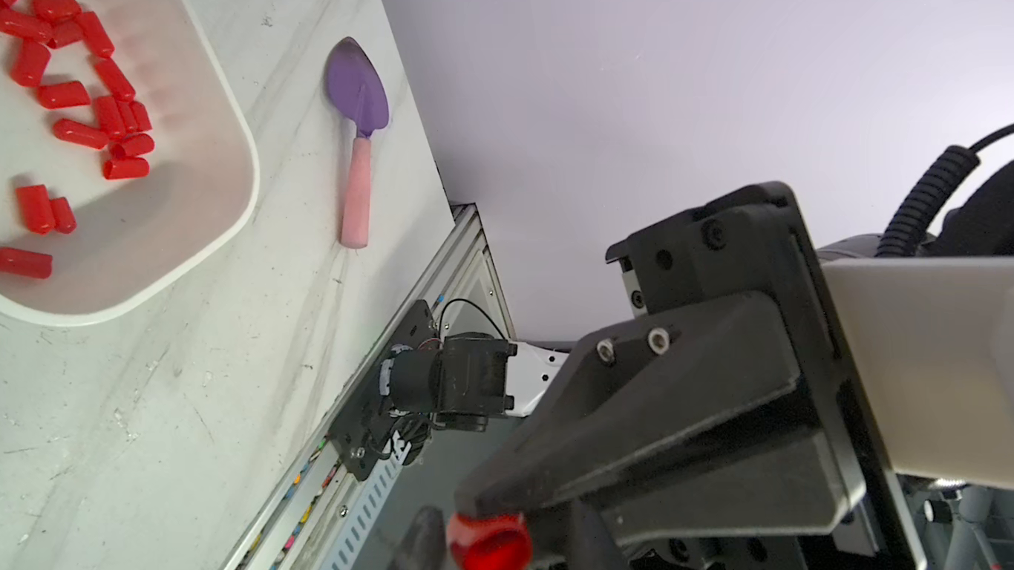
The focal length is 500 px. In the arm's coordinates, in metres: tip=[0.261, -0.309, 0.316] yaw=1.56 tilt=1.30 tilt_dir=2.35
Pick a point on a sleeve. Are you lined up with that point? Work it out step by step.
Sleeve: pixel (492, 551)
Going straight down, the gripper lands at: (516, 534)
Gap right in the picture ≈ -0.004 m
Gap up in the picture ≈ -0.002 m
Picture right, in the arm's axes = (cos(yaw), sin(yaw)) = (cos(1.56), sin(1.56)) = (0.011, 1.000)
Picture up, in the arm's axes = (-sin(yaw), cos(yaw)) = (-1.000, 0.011)
Move = gap right · picture right + gap up · picture up = -0.004 · (0.011, 1.000) + (-0.002) · (-1.000, 0.011) = (0.002, -0.004) m
Target = tip + move = (0.261, -0.309) + (0.002, -0.004) = (0.263, -0.313) m
Length of the move = √(0.002² + (-0.004)²) = 0.004 m
Lined up (within 0.02 m)? 0.004 < 0.02, so yes
